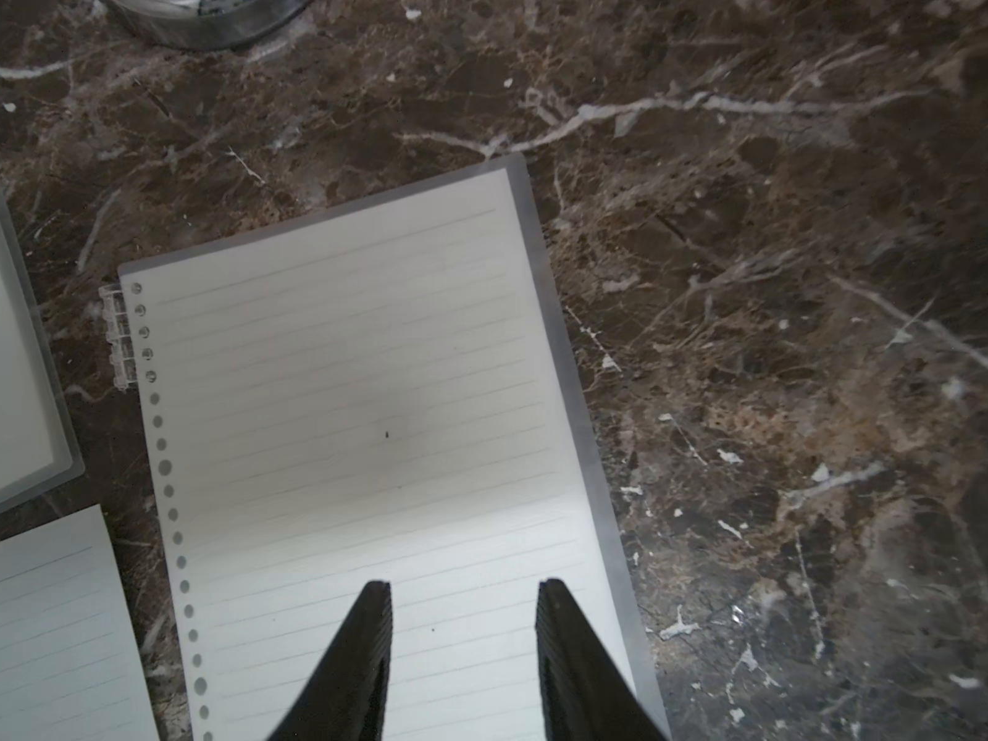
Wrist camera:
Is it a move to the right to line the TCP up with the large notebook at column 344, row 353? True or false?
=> false
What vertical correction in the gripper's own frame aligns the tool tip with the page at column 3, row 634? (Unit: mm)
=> 92 mm down
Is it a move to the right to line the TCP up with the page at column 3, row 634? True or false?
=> false
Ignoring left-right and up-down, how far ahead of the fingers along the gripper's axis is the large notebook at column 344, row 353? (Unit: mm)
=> 104 mm
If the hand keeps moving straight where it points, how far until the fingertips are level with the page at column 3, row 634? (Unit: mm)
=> 51 mm
